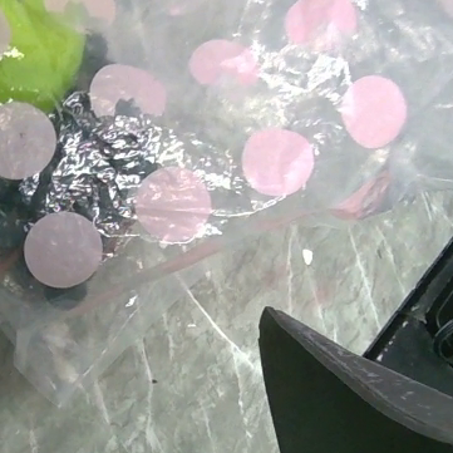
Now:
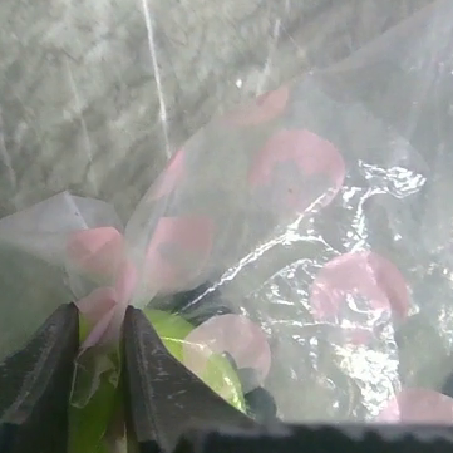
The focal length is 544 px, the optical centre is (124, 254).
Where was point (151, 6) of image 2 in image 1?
out of view
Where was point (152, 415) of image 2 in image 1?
on the gripper
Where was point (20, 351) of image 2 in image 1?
on the gripper
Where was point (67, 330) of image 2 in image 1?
on the gripper
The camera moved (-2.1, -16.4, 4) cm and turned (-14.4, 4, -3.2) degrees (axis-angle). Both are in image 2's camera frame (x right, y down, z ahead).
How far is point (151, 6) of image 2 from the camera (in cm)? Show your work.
Same point in image 1: out of view, so can't triangulate
Estimated depth ≈ 23.2 cm
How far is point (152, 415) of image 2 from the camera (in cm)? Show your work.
Same point in image 1: it moves with the camera, so can't triangulate
Estimated depth ≈ 7.7 cm
